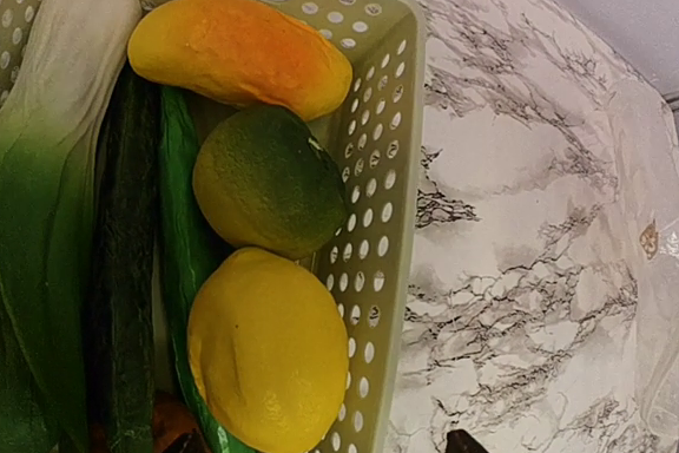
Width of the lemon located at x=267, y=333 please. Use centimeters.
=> 7.1 cm.
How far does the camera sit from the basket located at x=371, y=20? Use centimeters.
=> 18.8 cm.
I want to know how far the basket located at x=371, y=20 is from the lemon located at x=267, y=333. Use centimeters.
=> 16.6 cm.
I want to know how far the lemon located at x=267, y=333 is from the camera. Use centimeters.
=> 13.8 cm.
